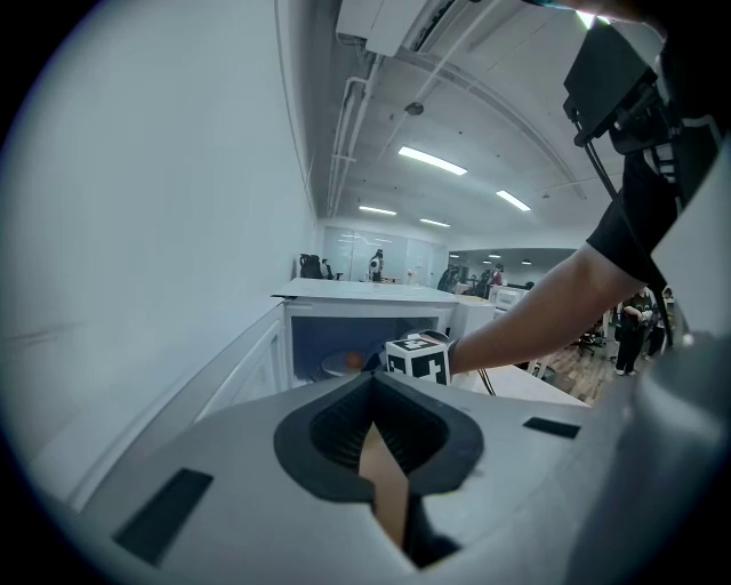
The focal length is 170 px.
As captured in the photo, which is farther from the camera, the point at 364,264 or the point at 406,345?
the point at 364,264

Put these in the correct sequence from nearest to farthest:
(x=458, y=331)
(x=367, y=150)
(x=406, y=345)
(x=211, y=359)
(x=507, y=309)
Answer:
(x=211, y=359), (x=406, y=345), (x=458, y=331), (x=507, y=309), (x=367, y=150)

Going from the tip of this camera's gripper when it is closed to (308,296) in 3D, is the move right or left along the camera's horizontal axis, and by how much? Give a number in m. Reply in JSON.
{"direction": "left", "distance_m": 0.102}

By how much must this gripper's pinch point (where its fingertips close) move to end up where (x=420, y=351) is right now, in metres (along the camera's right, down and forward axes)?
(0.059, 0.023, 0.094)

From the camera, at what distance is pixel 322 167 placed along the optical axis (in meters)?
3.572

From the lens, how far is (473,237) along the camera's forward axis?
537.4 cm

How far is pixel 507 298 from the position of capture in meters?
1.467

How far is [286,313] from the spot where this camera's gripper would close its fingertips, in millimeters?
200

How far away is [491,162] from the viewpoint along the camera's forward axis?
264.2cm

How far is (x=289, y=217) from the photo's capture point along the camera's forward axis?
161.4cm

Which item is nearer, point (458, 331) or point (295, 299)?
point (295, 299)

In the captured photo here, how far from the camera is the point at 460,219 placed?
5.342 m

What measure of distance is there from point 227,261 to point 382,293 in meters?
0.634

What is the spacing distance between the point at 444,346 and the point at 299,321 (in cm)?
25.7

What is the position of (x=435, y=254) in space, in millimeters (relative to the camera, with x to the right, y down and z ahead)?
(2317, -1230, 5530)

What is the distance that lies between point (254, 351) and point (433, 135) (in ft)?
12.679

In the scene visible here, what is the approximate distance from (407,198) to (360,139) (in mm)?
2874

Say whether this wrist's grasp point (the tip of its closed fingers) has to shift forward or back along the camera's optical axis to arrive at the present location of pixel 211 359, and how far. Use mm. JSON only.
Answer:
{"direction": "back", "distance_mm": 34}

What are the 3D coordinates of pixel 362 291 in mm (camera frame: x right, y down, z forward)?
(-10, 3, 376)

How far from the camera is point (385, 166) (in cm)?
369.9

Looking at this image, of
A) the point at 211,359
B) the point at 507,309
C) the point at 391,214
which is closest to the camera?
the point at 211,359

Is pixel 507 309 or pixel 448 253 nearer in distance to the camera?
pixel 507 309

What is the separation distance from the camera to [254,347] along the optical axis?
5.39 inches

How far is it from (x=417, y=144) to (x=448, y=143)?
0.599 meters

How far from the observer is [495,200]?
13.618 ft

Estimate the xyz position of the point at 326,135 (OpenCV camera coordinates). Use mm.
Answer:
(-759, -2870, 2493)

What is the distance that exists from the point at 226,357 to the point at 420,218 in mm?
6119
